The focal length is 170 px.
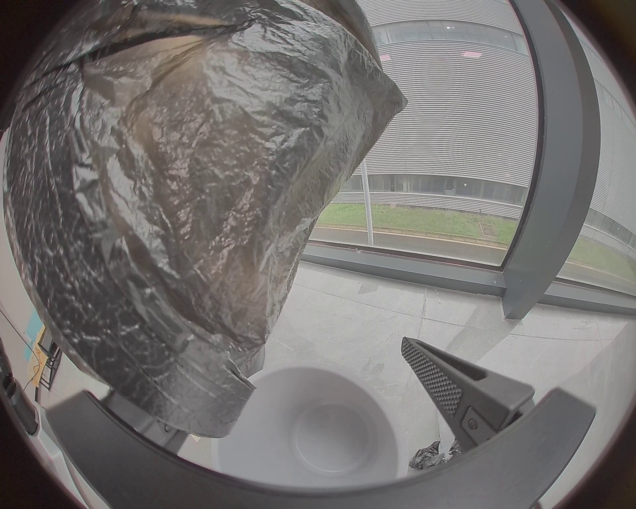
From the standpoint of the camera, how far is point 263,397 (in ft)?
0.621

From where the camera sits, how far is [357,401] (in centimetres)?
18.7

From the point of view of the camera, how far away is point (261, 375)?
18.1 cm

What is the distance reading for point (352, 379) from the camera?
0.174m

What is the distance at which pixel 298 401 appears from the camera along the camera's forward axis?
0.758 ft
